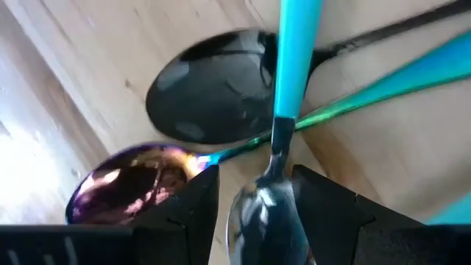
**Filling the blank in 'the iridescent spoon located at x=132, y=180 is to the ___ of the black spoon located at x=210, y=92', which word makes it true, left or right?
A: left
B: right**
A

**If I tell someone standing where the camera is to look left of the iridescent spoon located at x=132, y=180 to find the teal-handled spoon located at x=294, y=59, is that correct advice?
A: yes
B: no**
B

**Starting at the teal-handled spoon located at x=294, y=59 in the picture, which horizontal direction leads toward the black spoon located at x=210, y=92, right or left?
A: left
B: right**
A

